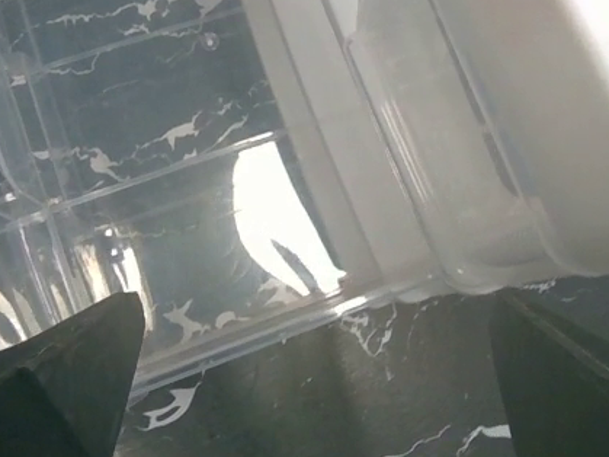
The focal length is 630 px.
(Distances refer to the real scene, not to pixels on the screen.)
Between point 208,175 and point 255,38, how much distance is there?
0.241ft

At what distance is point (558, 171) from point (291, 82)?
22.8cm

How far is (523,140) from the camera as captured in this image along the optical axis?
10.5cm

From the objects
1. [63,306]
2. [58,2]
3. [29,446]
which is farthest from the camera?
[58,2]

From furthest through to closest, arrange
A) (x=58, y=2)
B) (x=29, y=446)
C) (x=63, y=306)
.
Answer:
1. (x=58, y=2)
2. (x=63, y=306)
3. (x=29, y=446)

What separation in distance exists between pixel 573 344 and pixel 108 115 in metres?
0.25

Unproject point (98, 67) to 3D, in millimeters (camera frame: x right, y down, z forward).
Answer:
(-99, -77, 305)

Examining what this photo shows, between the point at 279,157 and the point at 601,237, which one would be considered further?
the point at 279,157

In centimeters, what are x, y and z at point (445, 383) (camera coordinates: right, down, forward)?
(6.7, 7.4, 29.9)

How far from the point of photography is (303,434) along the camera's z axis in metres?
0.29

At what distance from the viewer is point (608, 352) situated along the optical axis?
10.0cm

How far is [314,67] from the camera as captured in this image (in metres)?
0.32

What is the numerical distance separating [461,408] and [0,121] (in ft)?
0.84

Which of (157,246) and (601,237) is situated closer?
(601,237)

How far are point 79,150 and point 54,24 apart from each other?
0.06 meters

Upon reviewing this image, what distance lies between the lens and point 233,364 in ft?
0.95

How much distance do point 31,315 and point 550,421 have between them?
24.1 centimetres

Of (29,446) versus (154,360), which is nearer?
(29,446)

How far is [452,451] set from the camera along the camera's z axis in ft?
0.96

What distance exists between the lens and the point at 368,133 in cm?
31.2

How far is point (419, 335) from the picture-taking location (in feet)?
0.99

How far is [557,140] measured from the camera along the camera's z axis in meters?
0.10

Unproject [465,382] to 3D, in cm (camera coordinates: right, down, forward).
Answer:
(7.7, 7.3, 30.0)
